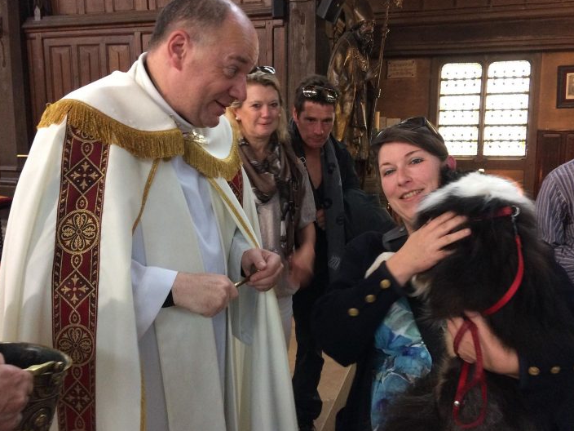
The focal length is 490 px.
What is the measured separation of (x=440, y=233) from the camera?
1.04 meters

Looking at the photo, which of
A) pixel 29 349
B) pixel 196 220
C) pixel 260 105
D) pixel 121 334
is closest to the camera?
pixel 29 349

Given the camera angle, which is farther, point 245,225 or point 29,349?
point 245,225

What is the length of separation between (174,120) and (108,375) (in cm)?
70

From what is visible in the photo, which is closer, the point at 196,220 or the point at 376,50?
the point at 196,220

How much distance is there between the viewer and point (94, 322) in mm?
1220

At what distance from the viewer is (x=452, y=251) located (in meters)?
1.04

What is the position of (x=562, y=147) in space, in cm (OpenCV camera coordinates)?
(473, -117, 842)

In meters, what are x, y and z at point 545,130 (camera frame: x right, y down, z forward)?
(4.52, -1.49, 8.55)

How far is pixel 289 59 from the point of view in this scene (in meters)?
5.31

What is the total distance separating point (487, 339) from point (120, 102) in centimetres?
108

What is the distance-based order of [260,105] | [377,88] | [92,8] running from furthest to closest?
[377,88] → [92,8] → [260,105]

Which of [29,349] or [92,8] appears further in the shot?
[92,8]

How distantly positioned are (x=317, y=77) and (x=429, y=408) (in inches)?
76.1

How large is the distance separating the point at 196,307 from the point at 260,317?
1.31 ft

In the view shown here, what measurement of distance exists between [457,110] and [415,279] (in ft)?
28.7

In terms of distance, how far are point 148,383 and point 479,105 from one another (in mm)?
8987

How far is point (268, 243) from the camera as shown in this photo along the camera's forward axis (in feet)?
7.58

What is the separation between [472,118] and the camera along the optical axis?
9140mm

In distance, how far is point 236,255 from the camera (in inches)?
64.0

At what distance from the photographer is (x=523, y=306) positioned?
3.25 ft

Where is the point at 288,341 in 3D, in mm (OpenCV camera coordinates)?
(7, 670, 2624)

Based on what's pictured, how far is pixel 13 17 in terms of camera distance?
6153 mm
